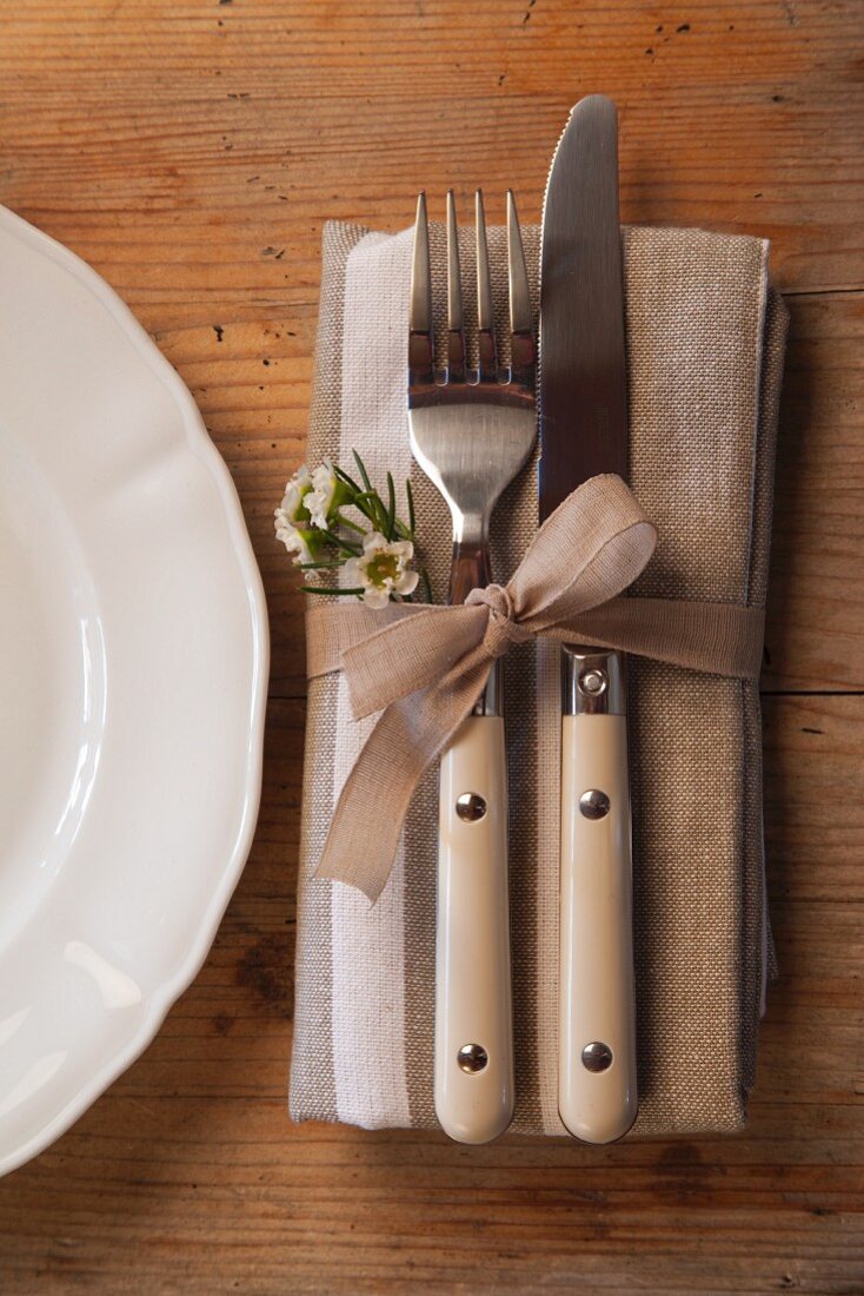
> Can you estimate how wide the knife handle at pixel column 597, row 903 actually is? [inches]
0.6 in
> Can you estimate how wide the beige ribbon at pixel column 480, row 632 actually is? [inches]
0.6 in
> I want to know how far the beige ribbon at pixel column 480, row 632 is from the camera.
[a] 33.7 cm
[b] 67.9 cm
[a] 33.7 cm
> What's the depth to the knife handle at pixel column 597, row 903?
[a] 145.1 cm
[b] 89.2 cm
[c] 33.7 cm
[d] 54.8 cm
[c] 33.7 cm
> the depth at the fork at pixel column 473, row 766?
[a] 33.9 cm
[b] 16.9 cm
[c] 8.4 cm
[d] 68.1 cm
[a] 33.9 cm
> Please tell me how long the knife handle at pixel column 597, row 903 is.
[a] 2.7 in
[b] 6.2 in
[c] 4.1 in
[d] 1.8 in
[c] 4.1 in
